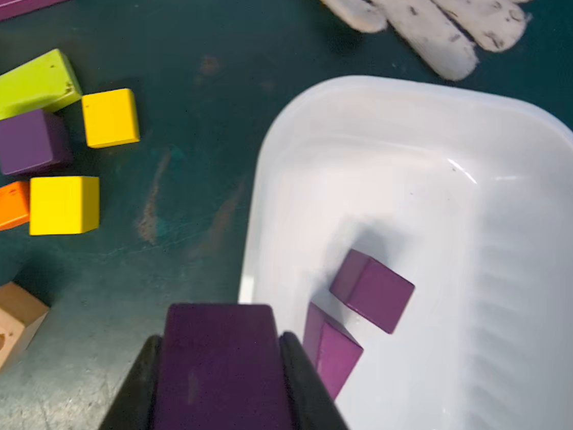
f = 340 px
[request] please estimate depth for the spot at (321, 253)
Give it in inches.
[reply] ~9.1 in
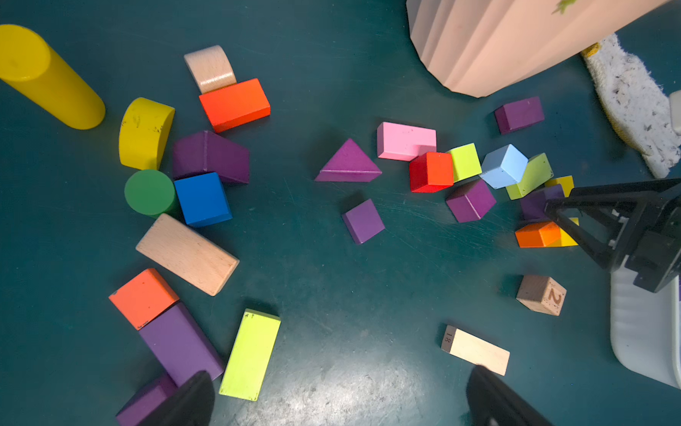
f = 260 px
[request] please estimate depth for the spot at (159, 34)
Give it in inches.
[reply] ~8.5 in
